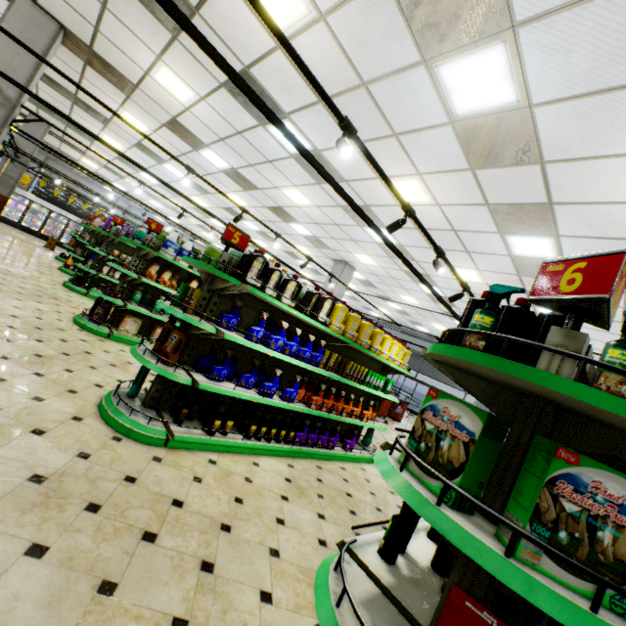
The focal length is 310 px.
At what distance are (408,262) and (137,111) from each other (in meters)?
8.45

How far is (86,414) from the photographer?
10.6 ft

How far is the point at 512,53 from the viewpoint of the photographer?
3.03m

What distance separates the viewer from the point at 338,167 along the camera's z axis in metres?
6.26

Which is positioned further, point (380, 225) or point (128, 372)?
point (380, 225)

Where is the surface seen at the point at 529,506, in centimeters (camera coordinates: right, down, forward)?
(70, 62, 101)

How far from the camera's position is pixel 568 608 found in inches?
33.9

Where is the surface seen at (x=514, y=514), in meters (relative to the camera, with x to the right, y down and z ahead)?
(0.68, 0.69, 1.06)

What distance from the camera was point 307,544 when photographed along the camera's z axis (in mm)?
2838

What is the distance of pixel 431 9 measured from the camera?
2.98 metres

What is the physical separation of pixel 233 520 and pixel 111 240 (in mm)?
9441

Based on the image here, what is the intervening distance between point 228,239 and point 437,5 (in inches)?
121

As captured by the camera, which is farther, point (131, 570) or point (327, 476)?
point (327, 476)

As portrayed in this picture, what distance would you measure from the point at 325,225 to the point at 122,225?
244 inches

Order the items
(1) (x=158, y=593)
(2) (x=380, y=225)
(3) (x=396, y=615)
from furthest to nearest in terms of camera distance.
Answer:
(2) (x=380, y=225) > (1) (x=158, y=593) > (3) (x=396, y=615)

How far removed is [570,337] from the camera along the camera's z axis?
130cm

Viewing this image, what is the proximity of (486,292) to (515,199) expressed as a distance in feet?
13.1

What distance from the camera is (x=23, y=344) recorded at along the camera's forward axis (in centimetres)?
411

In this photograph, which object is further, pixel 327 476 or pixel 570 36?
pixel 327 476

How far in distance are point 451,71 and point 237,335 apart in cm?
383

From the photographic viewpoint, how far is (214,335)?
139 inches

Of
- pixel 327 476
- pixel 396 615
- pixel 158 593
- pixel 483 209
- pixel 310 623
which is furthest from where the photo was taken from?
pixel 483 209

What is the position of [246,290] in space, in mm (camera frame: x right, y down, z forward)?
(-737, -246, 3496)
